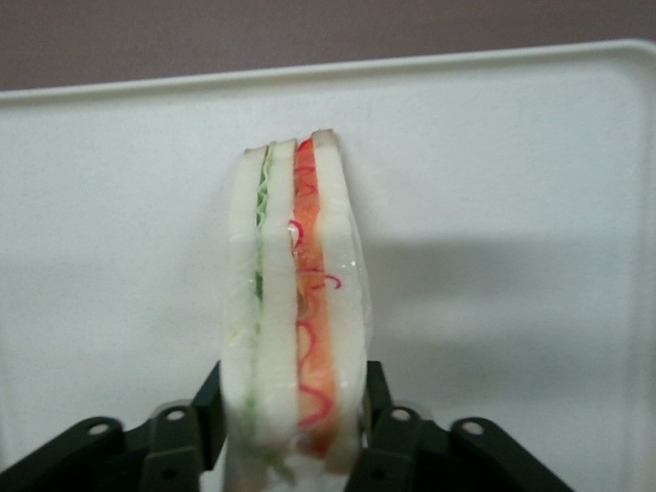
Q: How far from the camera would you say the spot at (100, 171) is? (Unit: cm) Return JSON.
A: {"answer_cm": 20.5}
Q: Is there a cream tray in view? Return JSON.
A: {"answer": true}
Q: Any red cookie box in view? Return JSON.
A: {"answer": false}
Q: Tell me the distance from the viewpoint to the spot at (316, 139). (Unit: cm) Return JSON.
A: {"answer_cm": 18.6}
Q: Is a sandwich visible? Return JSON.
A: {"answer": true}
